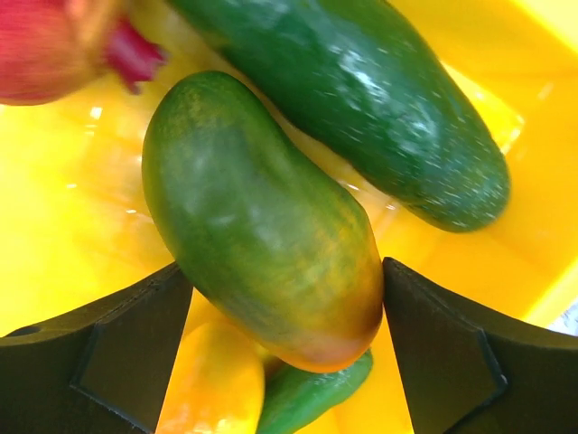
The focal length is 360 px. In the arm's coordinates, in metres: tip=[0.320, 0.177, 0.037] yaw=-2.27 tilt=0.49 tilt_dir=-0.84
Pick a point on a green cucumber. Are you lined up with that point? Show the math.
Green cucumber: at (298, 395)
Going straight down, the gripper lands at: (286, 266)
Offset right in the picture ≈ 0.006 m
Offset up in the picture ≈ -0.068 m
Picture right, in the arm's axes = (cos(yaw), sin(yaw)) = (cos(-2.27), sin(-2.27)) = (-0.644, -0.765)
Picture up, in the arm's axes = (-sin(yaw), cos(yaw)) = (0.765, -0.644)
Move = offset right × picture right + offset up × picture up = 0.006 × (-0.644, -0.765) + (-0.068) × (0.765, -0.644) = (-0.056, 0.039) m
Goal = tip + move = (0.320, 0.177) + (-0.056, 0.039) = (0.264, 0.216) m
Length of the move = √((-0.056)² + 0.039²) = 0.068 m
Lined up (within 0.02 m)? 0.068 ≥ 0.02, so no
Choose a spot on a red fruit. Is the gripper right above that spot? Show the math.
Red fruit: at (59, 44)
Going straight down, the gripper lands at: (286, 266)
Offset right in the picture ≈ -0.057 m
Offset up in the picture ≈ 0.082 m
Picture right, in the arm's axes = (cos(yaw), sin(yaw)) = (cos(-2.27), sin(-2.27)) = (-0.644, -0.765)
Picture up, in the arm's axes = (-sin(yaw), cos(yaw)) = (0.765, -0.644)
Move = offset right × picture right + offset up × picture up = -0.057 × (-0.644, -0.765) + 0.082 × (0.765, -0.644) = (0.099, -0.009) m
Goal = tip + move = (0.320, 0.177) + (0.099, -0.009) = (0.419, 0.168) m
Length of the move = √(0.099² + (-0.009)²) = 0.099 m
Lined up (within 0.02 m)? 0.099 ≥ 0.02, so no
